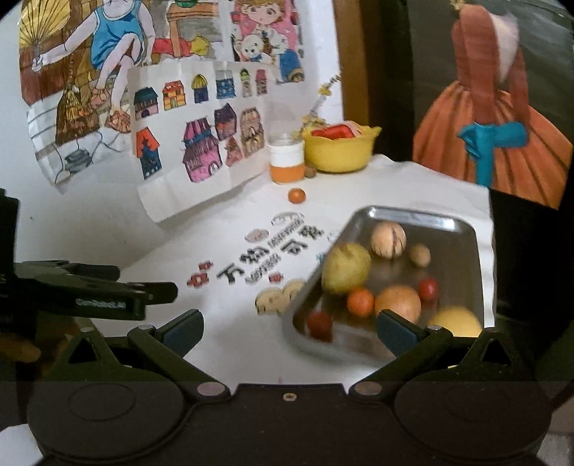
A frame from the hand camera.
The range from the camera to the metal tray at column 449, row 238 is 0.358 m.
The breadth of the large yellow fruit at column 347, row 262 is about 0.050 m.
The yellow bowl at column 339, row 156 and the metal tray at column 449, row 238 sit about 0.315 m from each other.
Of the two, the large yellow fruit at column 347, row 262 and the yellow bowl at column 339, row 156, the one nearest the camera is the large yellow fruit.
